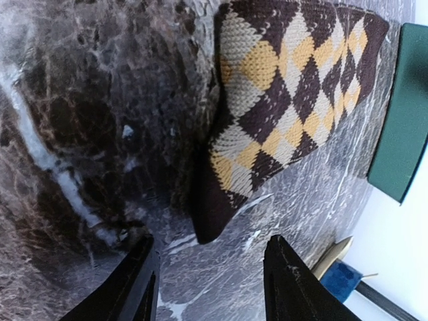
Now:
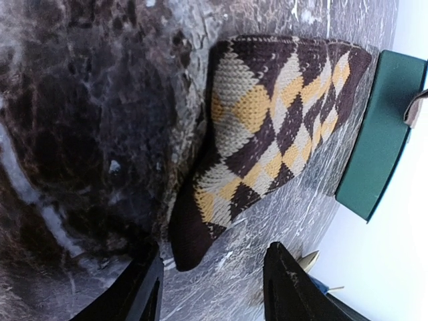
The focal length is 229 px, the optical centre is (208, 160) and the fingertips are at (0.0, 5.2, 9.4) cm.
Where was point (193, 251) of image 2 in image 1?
[213, 221]
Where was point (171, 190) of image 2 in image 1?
[188, 158]
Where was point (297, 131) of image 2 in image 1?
[316, 98]
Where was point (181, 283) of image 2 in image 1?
[206, 262]
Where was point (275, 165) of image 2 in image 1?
[296, 133]
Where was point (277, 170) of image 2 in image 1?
[299, 138]
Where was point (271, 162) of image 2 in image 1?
[291, 129]
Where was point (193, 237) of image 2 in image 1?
[212, 205]
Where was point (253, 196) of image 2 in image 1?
[275, 165]
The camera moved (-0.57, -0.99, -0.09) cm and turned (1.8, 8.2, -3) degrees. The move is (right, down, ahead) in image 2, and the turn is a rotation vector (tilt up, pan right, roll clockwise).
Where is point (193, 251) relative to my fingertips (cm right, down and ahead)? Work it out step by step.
Same point in image 1: (213, 221)
Lens distortion: too large to triangulate
Estimated depth ≈ 8.8 cm
Right of the camera ≈ -0.6 cm
Down from the camera ≈ 3.7 cm
From the fingertips = (right, down, depth) − fingertips = (-0.6, 3.7, 8.8) − (0.0, 5.2, 9.4) = (-0.6, -1.5, -0.6) cm
Between the fingers? maybe
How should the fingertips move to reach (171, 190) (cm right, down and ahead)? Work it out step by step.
Same point in image 1: (188, 158)
Lens distortion: small
Without the rotation = (188, 158) rotated by (-1.8, -8.2, 3) degrees = (154, 163)
Parallax in y = 163 − 190 = -27 px
Pixels from centre = 163 − 160 = 3 px
Depth = (focal length × move down − pixels from centre × move ahead) / parallax = (229 × (-0.99) − 3 × (-0.09)) / (-27) = (-226.71 − (-0.27)) / (-27) = -226.44 / (-27) = 8.4 cm
Right of the camera = (x − centre x) × depth / focal length = (171 − 208) × 8.4 / 229 = -1.4 cm
Down from the camera = (y − centre y) × depth / focal length = (190 − 160) × 8.4 / 229 = 1.1 cm
From the fingertips = (right, down, depth) − fingertips = (-1.4, 1.1, 8.4) − (0.0, 5.2, 9.4) = (-1.4, -4.1, -1.0) cm
Between the fingers? no
